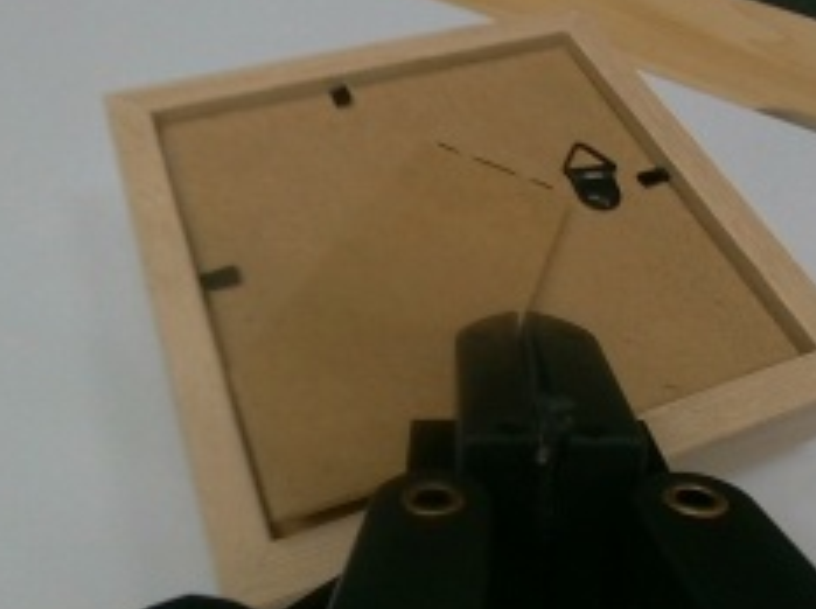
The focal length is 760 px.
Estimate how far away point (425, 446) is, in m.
0.088
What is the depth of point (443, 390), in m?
0.126
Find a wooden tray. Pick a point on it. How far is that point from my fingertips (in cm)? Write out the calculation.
Where the fingertips would meet: at (503, 390), depth: about 11.2 cm
Wooden tray: at (358, 211), depth: about 15.5 cm
Forward = object depth - fingertip depth = 15.5 - 11.2 = 4.3 cm
Right of the fingertips: about -2.6 cm
Down from the fingertips: about -3.4 cm
Distance = sqrt(forward^2 + right^2 + down^2) = sqrt(4.3^2 + (-2.6)^2 + (-3.4)^2) = 6.1 cm
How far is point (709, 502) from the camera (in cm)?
7.3
